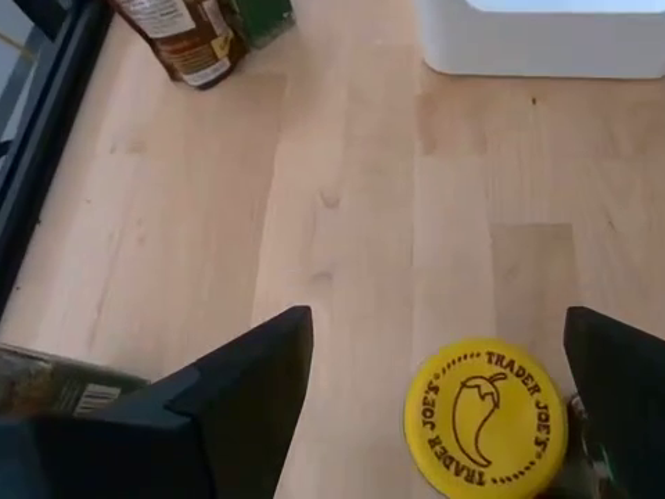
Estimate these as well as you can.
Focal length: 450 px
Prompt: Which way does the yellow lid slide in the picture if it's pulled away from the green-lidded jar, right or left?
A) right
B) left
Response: A) right

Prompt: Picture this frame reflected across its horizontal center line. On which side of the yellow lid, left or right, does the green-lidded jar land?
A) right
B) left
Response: B) left

